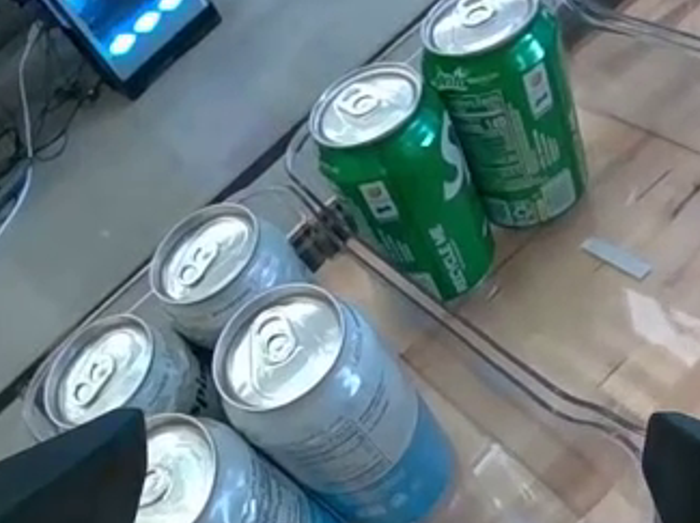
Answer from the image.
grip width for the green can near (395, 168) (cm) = 5.9
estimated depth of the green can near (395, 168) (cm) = 31.3
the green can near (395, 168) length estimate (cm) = 12.7
